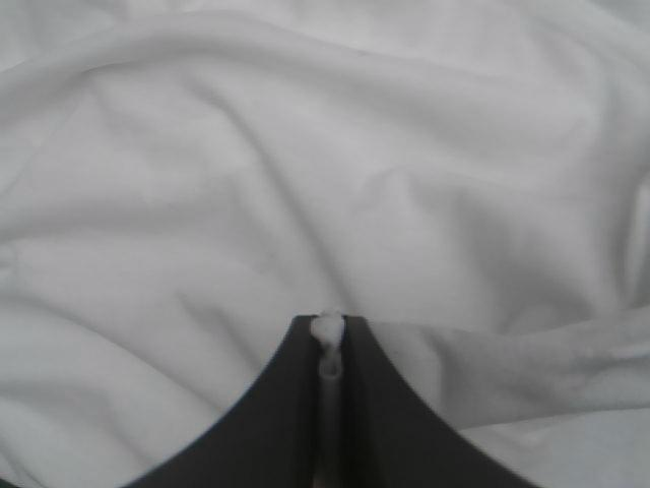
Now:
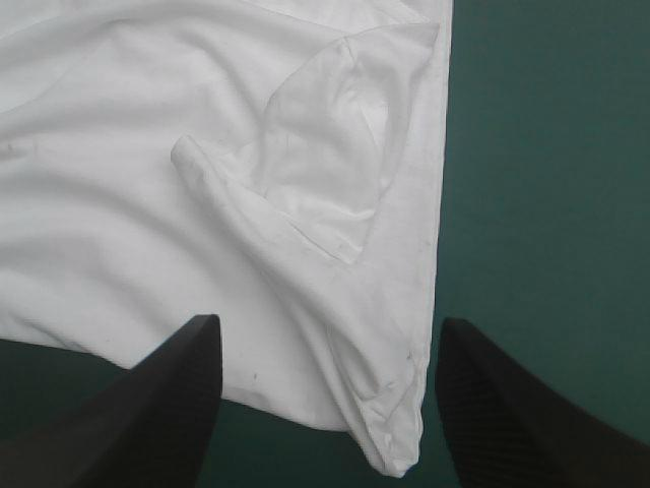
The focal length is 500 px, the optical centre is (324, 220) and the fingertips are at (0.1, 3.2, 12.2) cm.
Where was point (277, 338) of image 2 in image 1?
out of view
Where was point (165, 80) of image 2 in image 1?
[170, 166]
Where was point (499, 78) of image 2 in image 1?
out of view
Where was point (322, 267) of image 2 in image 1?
out of view
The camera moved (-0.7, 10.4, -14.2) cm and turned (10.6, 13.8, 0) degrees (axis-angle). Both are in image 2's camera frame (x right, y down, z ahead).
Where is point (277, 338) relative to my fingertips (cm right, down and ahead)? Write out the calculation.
In image 1: out of view, so can't triangulate
Depth ≈ 31.1 cm
Right of the camera = (x - centre x) · depth / focal length = (277 - 324) · 31.1 / 500 = -2.9 cm
Down from the camera = (y - centre y) · depth / focal length = (338 - 220) · 31.1 / 500 = 7.3 cm
From the fingertips = (right, down, depth) - fingertips = (-2.9, 7.3, 31.1) - (0.1, 3.2, 12.2) = (-3.0, 4.1, 18.9) cm
Would the fingertips close on that exact spot? no
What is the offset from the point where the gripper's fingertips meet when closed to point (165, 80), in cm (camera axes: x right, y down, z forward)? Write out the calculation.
In image 1: (170, 166)
Lens distortion: small
Corrected for the turn = (170, 166) rotated by (-10.6, -13.8, 0) degrees = (25, 258)
Shift in y = 258 - 80 = 178 px
Pixels from centre = 258 - 220 = 38 px
Depth = (focal length · move down - pixels from centre · move ahead) / shift = (500 · 10.4 - 38 · (-14.2)) / 178 = (5200 - (-539.6)) / 178 = 5739.6 / 178 = 32.2 cm
Right of the camera ≈ -10.1 cm
Down from the camera ≈ -8.9 cm
From the fingertips = (right, down, depth) - fingertips = (-10.1, -8.9, 32.2) - (0.1, 3.2, 12.2) = (-10.2, -12.1, 20.0) cm
Would the fingertips close on that exact spot? no
